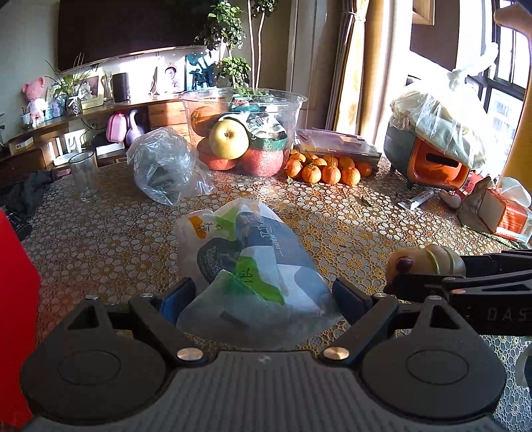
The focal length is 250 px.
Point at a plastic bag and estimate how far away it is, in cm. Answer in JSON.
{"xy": [263, 296], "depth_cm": 11.2}
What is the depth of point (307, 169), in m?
0.435
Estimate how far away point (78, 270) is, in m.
0.240
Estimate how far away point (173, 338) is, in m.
0.064
